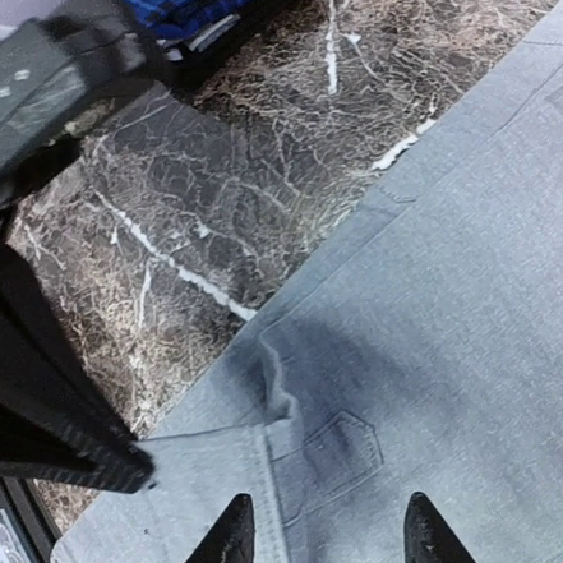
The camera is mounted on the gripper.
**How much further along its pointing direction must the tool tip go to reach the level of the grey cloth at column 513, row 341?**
7.1 centimeters

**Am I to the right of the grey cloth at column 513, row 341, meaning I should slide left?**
nope

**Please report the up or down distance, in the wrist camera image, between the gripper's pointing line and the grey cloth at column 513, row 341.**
up by 0.2 centimeters

